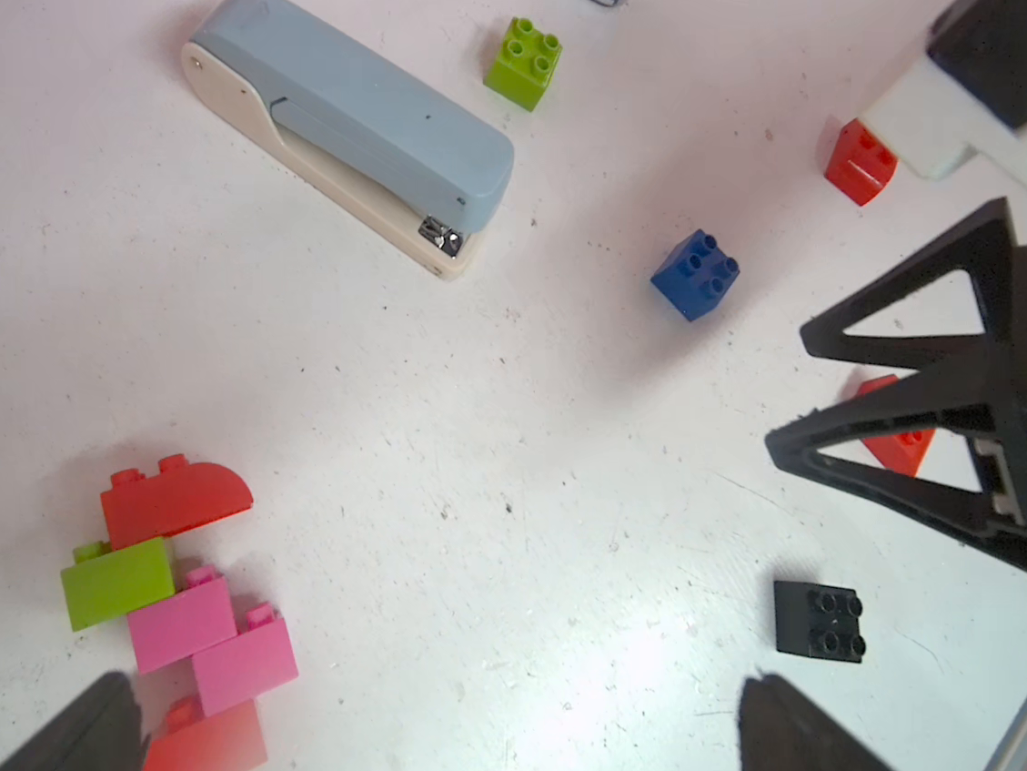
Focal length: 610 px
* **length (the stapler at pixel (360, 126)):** 5.5 inches
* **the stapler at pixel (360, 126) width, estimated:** 2.5 inches
